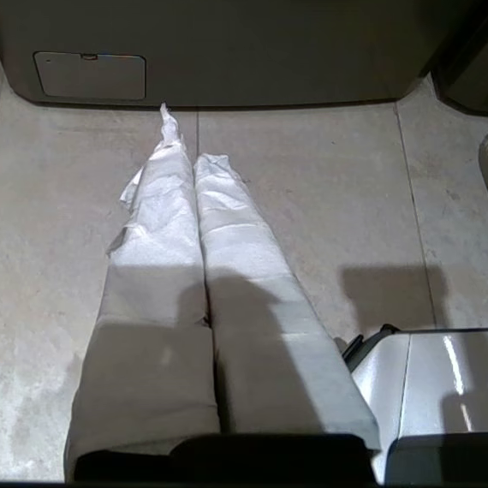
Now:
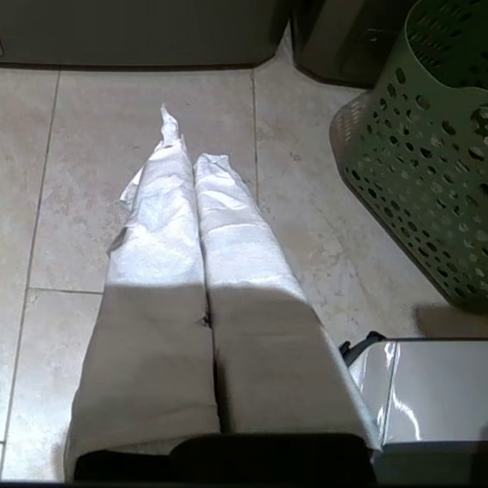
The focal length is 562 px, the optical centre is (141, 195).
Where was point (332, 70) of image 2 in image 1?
[483, 102]
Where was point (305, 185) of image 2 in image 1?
[466, 224]
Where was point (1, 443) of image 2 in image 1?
out of view
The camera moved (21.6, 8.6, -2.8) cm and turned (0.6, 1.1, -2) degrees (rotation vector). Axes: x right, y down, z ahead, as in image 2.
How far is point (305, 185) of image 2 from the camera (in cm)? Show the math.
In image 1: (466, 224)
Lens distortion: small
Without the rotation = (466, 224) rotated by (-0.6, -1.1, 2) degrees = (451, 241)
Disparity in x = 451 - 305 = 146 px
Pixels from centre = 451 - 141 = 310 px
Depth = (focal length · move right - pixels from centre · move ahead) / disparity = (562 · 21.6 - 310 · (-2.8)) / 146 = (12139.2 - (-868)) / 146 = 13007.2 / 146 = 89.1 cm
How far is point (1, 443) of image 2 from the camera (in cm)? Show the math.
In image 1: out of view, so can't triangulate
Depth ≈ 70.6 cm
